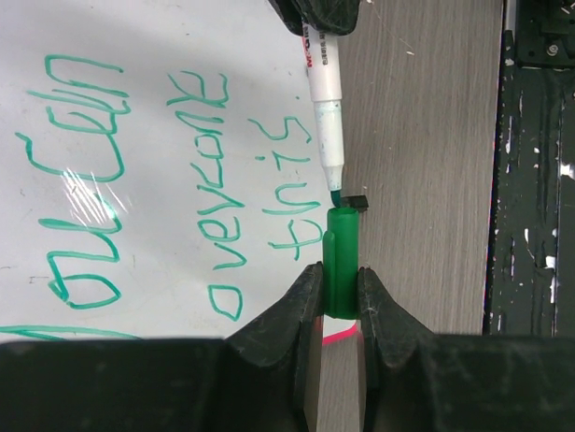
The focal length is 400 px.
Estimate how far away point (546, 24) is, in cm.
42.3
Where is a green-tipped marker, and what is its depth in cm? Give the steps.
Position in the image: (340, 238)
Opposite edges: (340, 208), (340, 318)
Size in the image = 318 - 208 = 110 px
Physical size ≈ 3.9 cm
Depth = focal length × physical size / size in the image = 400 × 3.9 / 110 = 14.2 cm
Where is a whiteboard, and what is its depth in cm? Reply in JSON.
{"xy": [142, 201], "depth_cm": 26.5}
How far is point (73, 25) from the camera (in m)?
0.261
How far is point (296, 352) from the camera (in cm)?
7.6
